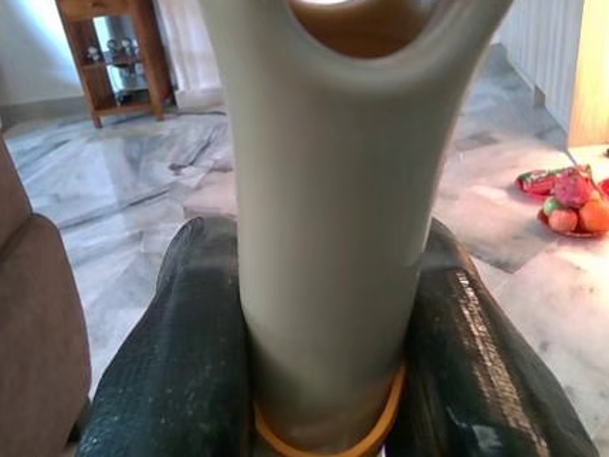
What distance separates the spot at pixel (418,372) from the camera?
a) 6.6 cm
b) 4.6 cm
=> a
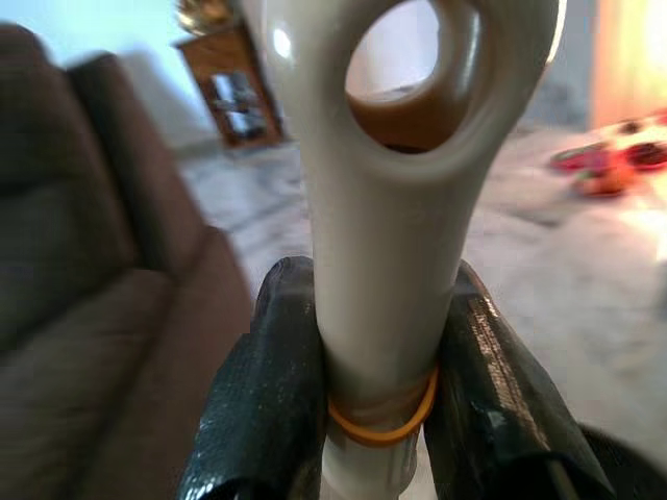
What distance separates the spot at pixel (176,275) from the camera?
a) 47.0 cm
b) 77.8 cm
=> b
